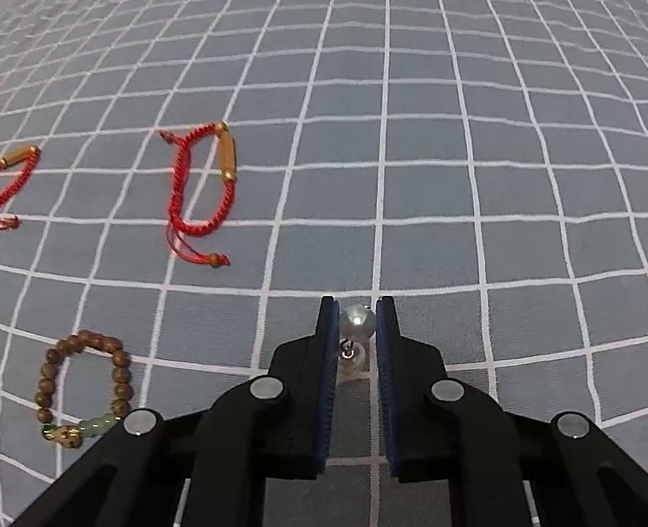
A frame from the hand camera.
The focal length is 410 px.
**Give the depth of point (440, 134) relative to the camera.**
I'd estimate 22.2 centimetres.

**Now determine: point (151, 38) or point (234, 321), which is farther from the camera?**
Point (151, 38) is farther.

**What distance is point (442, 330) from the camera at?**
Somewhere near 17.0 centimetres.

**Under 10 centimetres from the camera, point (277, 171)? (Y/N)**
N

